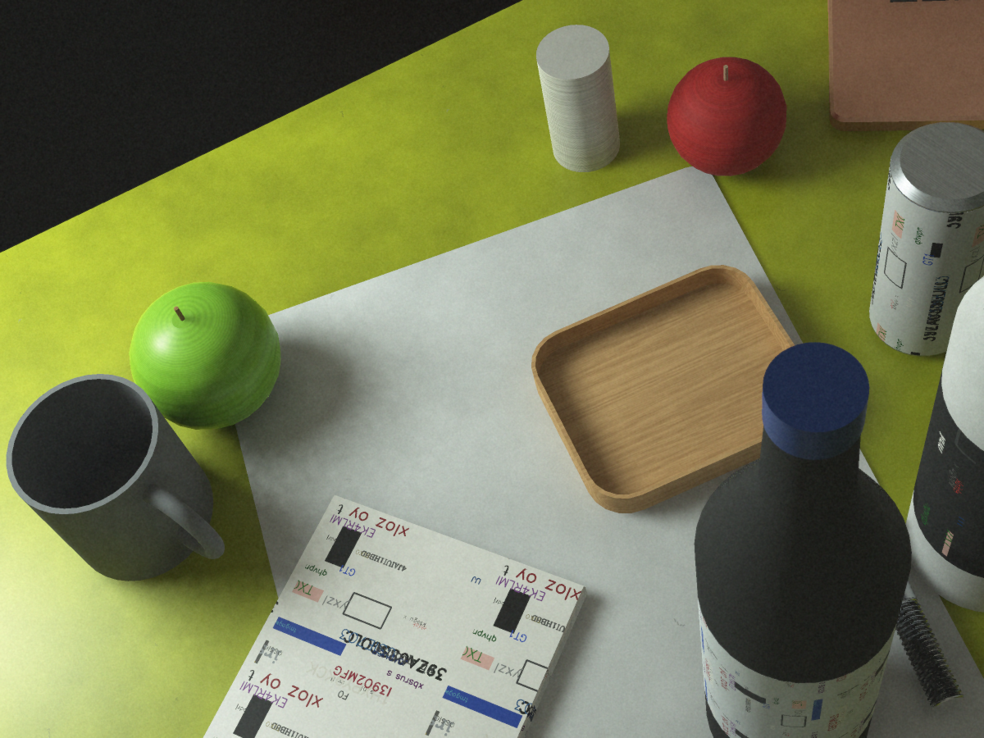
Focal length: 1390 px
Give the depth of the tray near (662, 386) relative to the camera. Answer: 0.749 meters
What's the 3D distance the cylinder near (579, 97) to pixel (958, 534)? Answer: 0.324 meters
Find the real distance, not the image one, between the mug near (97, 458) and the can near (929, 237). Answer: 0.452 meters
Estimate the distance from the camera to the mug near (97, 458). Answer: 0.766 meters
Depth of the cylinder near (579, 97) from the viewer? Answer: 0.782 meters
Could you estimate how far pixel (725, 321) is from the camera? Answer: 0.764 meters
Report the point-to-point distance between pixel (905, 487) and the tray near (662, 386). Answer: 0.136 meters
